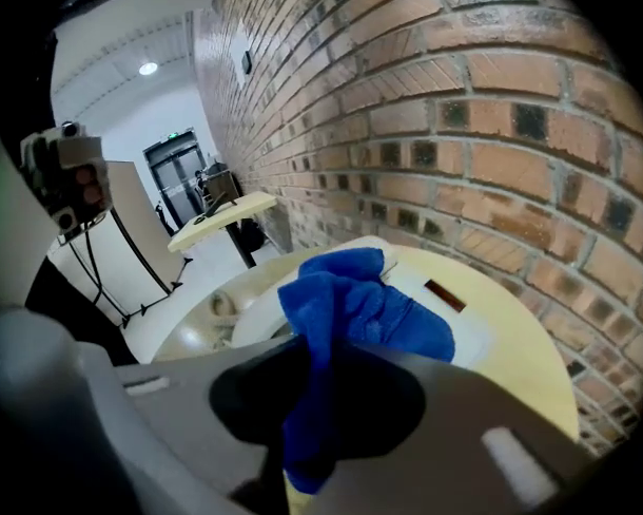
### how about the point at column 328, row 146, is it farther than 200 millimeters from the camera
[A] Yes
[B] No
[A]

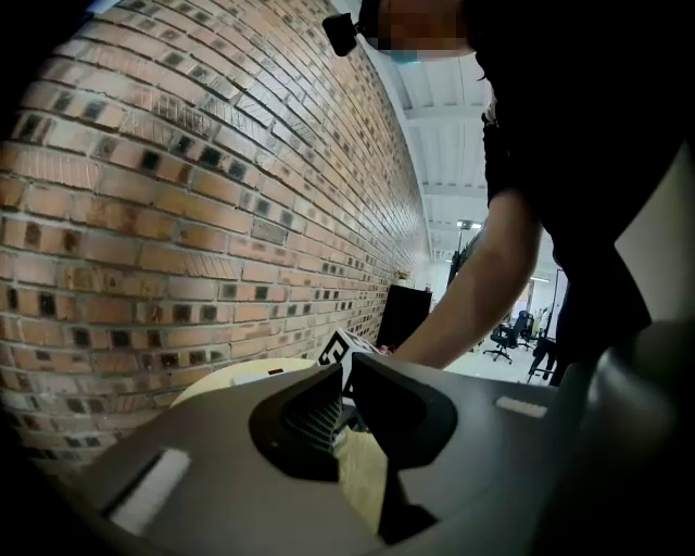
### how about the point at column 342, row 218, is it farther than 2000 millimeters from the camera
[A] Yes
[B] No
[B]

